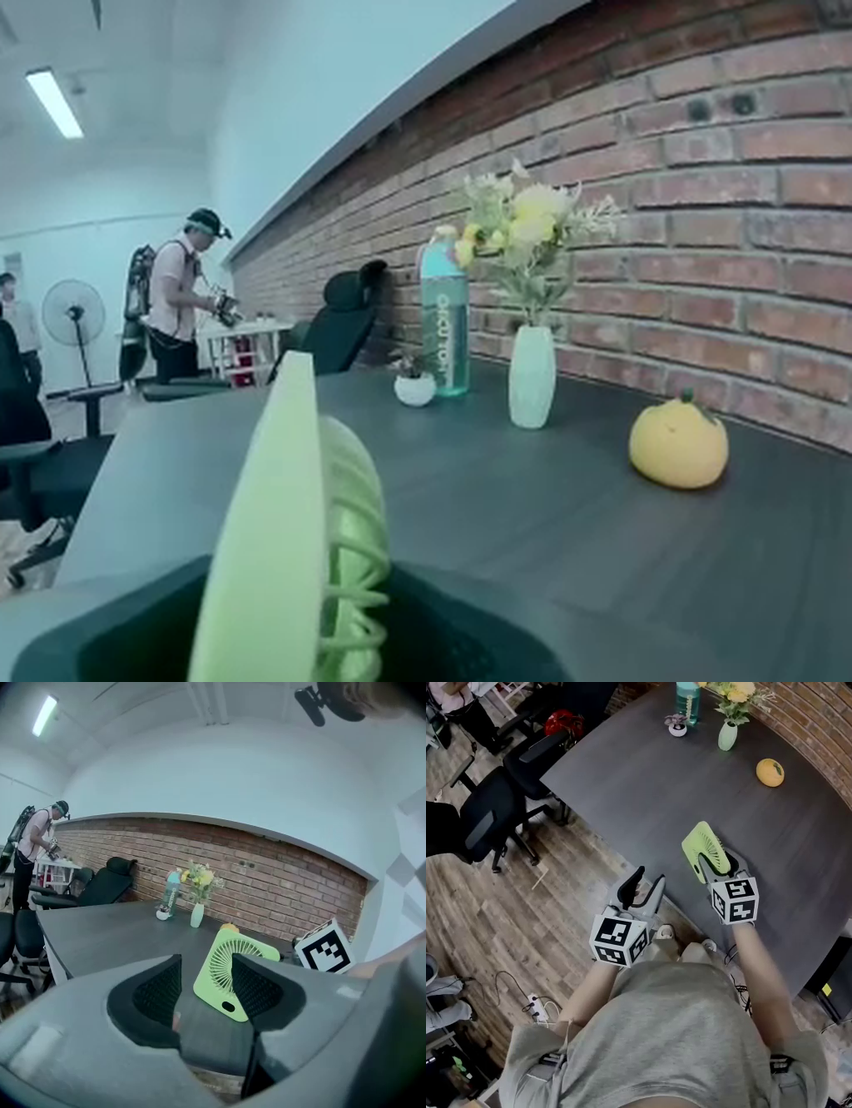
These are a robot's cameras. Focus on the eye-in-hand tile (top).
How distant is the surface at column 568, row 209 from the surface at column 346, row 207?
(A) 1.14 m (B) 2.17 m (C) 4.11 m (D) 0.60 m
(A)
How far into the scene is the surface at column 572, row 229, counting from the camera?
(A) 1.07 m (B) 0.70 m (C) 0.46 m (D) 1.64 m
(C)
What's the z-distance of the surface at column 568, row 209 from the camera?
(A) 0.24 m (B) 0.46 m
(B)
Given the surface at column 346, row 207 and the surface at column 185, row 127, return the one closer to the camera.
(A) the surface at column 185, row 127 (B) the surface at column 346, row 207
(B)
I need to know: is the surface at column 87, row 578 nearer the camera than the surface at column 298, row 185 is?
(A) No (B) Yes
(B)
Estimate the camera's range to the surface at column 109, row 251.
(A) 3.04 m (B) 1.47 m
(A)
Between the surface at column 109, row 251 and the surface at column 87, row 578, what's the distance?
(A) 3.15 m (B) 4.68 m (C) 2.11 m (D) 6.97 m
(B)
